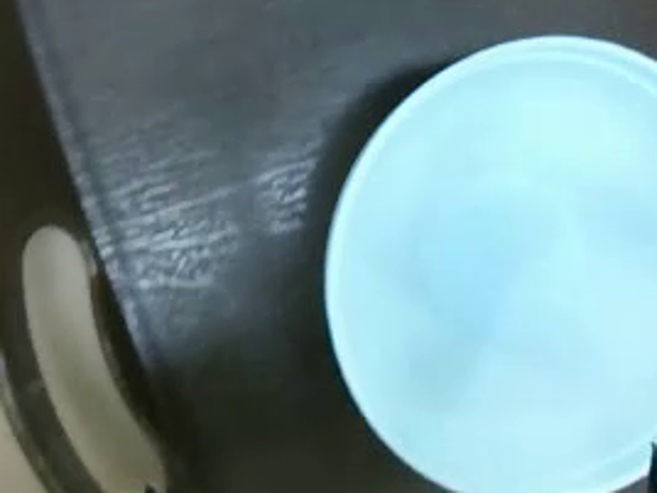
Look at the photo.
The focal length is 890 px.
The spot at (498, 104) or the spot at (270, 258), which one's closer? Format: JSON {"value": "spot at (498, 104)"}
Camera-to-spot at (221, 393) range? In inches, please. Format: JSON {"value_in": 9.9}
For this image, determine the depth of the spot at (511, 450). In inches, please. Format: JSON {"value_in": 8.6}
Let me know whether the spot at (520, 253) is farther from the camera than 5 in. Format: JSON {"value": true}
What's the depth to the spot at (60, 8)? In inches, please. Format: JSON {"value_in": 9.0}
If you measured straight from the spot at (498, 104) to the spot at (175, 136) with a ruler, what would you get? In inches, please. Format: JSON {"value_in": 3.5}
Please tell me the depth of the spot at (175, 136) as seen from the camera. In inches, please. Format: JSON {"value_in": 9.5}
